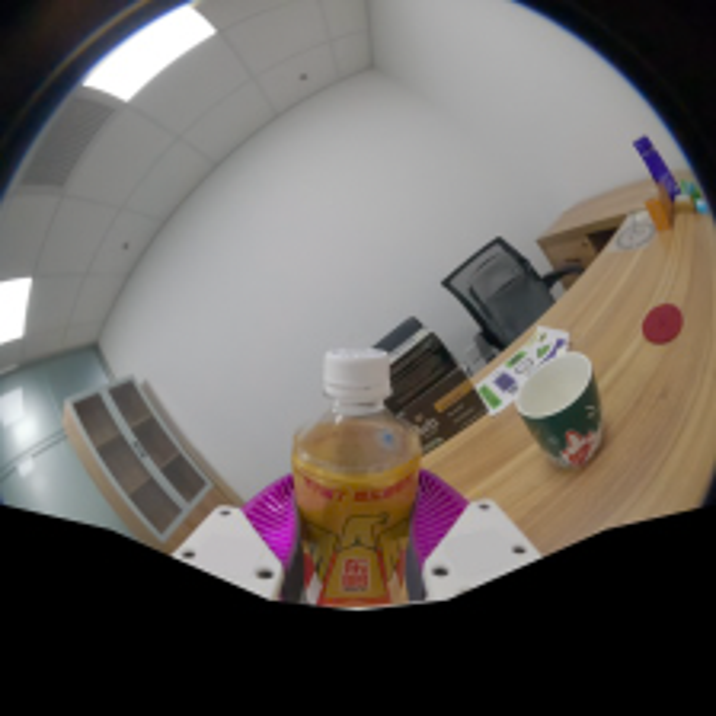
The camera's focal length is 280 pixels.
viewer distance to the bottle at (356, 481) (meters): 0.09
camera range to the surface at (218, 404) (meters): 1.77
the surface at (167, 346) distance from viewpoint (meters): 1.73
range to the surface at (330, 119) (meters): 1.38
